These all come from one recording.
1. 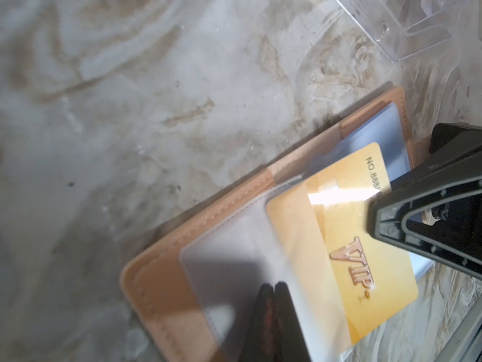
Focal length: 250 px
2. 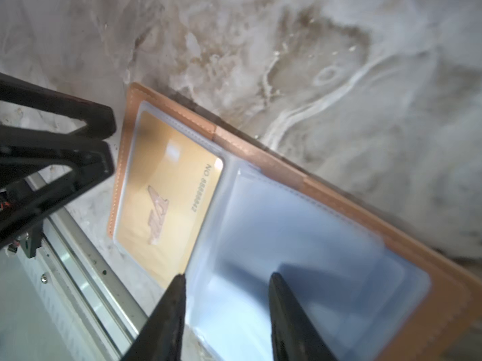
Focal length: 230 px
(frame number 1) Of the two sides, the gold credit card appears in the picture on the right.
